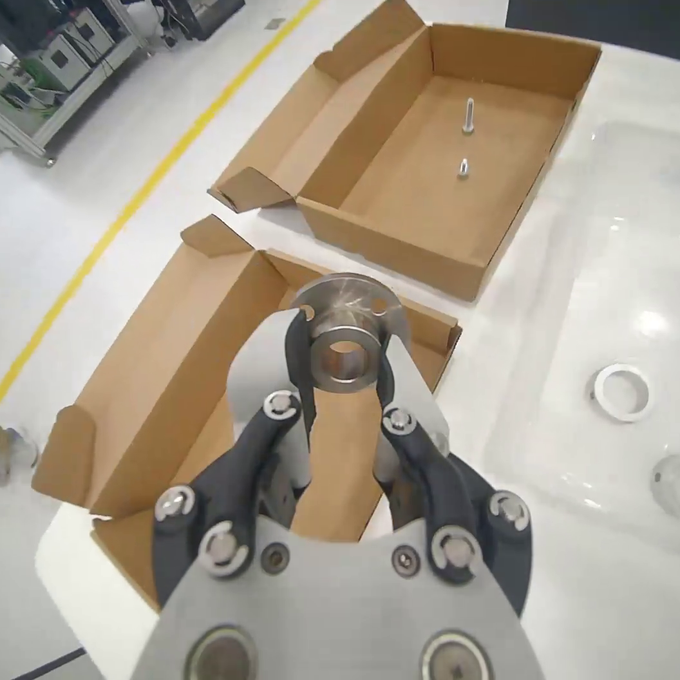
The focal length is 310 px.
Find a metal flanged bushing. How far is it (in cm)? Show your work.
Pixel: (351, 312)
Edge pixels: (337, 273), (371, 383)
Size in the image = √((371 − 337)² + (383 − 273)²) = 115 px
Actual size ≈ 4.8 cm
Distance = focal length × actual size ÷ size in the image = 310 × 4.8 ÷ 115 = 12.9 cm
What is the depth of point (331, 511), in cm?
28.2
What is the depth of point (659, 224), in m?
0.292
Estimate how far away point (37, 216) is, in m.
1.934
